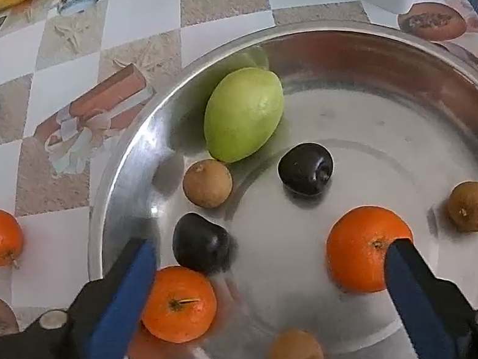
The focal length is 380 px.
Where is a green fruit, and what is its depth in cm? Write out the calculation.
Position in the image: (243, 112)
Opposite edges: (219, 160), (264, 69)
Apparent size = sqrt((264 - 219)^2 + (160 - 69)^2) = 102 px
Real size: about 5.2 cm
Distance = focal length * real size / apparent size = 380 * 5.2 / 102 = 19.4 cm
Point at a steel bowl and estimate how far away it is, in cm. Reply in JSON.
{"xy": [410, 120], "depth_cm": 20.5}
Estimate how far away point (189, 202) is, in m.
0.201
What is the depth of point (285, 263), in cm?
18.4
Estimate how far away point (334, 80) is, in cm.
21.7
